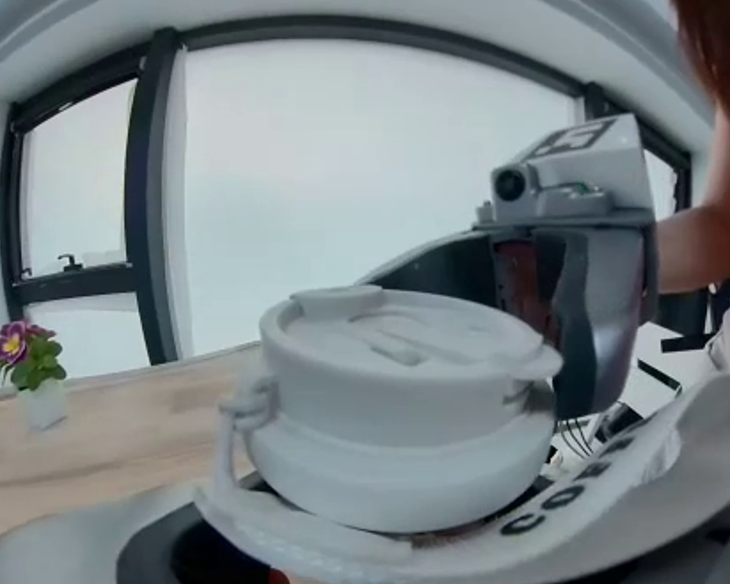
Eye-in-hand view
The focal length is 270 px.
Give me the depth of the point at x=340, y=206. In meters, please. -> ~0.910m
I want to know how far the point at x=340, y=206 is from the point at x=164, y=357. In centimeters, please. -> ~81.1cm
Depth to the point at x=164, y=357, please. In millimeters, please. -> ~826mm
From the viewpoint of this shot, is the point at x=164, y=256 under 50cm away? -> No
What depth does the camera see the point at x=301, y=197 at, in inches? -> ~35.3in
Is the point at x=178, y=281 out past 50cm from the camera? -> Yes
